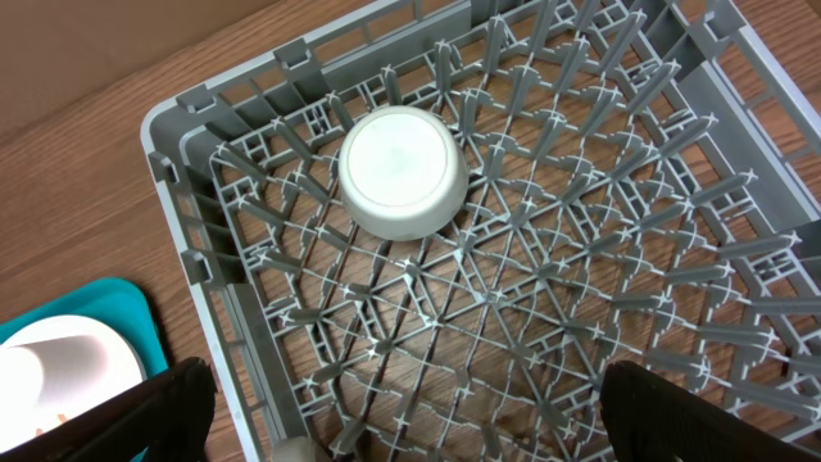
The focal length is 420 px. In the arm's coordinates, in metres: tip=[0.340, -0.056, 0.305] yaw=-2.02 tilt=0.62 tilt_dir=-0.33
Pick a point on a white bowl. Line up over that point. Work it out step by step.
White bowl: at (403, 168)
Where the gripper would land: (434, 327)
Gap right in the image ~ -0.023 m
Gap up in the image ~ 0.128 m
Image right, in the arm's axes = (cos(yaw), sin(yaw)) = (cos(-2.02), sin(-2.02)) = (-0.434, -0.901)
Image up, in the arm's axes = (-sin(yaw), cos(yaw)) = (0.901, -0.434)
Move = gap right * image right + gap up * image up = -0.023 * (-0.434, -0.901) + 0.128 * (0.901, -0.434) = (0.125, -0.035) m
Target = tip + move = (0.340, -0.056) + (0.125, -0.035) = (0.465, -0.091) m
Length of the move = sqrt(0.125**2 + (-0.035)**2) = 0.130 m
Lined up before moving (within 0.02 m)? 0.130 >= 0.02, so no
